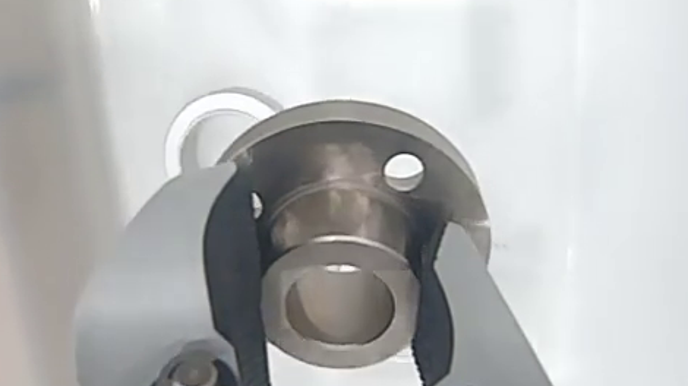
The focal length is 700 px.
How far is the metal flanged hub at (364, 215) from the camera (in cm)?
12.9
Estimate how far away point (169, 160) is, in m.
0.25
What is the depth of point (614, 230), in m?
0.25
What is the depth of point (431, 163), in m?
0.12
